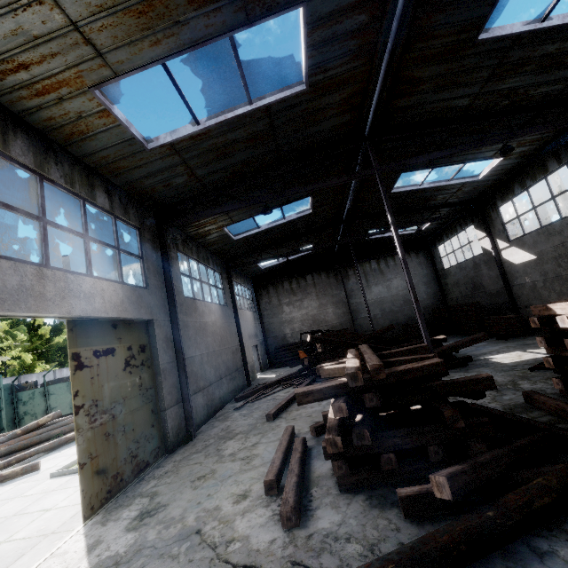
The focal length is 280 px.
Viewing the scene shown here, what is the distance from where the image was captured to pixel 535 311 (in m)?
6.63

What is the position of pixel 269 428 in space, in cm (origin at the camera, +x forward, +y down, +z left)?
(845, 429, 44)

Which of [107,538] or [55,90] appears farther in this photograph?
[55,90]

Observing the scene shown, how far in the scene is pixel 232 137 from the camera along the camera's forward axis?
804 cm

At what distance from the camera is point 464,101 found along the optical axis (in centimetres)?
890

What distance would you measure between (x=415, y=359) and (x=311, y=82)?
6949mm

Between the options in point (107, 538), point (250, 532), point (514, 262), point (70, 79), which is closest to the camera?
point (250, 532)

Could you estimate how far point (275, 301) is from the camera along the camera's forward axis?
25.8 meters

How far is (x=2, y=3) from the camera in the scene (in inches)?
161

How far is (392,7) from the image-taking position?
5.94m

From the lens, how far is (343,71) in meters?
7.09

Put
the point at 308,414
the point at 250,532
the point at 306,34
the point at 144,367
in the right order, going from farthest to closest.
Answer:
the point at 308,414, the point at 144,367, the point at 306,34, the point at 250,532

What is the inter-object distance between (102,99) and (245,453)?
8480 millimetres

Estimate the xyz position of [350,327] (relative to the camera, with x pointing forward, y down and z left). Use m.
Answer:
(24.72, 3.75, -5.75)

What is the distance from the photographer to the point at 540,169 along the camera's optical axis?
12.6 m

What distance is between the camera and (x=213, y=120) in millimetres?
7340

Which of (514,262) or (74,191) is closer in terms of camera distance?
(74,191)

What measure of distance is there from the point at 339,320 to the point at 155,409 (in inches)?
740

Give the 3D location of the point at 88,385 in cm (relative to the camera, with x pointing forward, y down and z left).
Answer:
(607, 217, 418)

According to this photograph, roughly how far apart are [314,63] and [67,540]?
10.6 metres

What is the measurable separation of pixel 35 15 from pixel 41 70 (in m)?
0.93

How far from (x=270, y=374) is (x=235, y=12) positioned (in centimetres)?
1846

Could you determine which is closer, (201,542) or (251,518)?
(201,542)
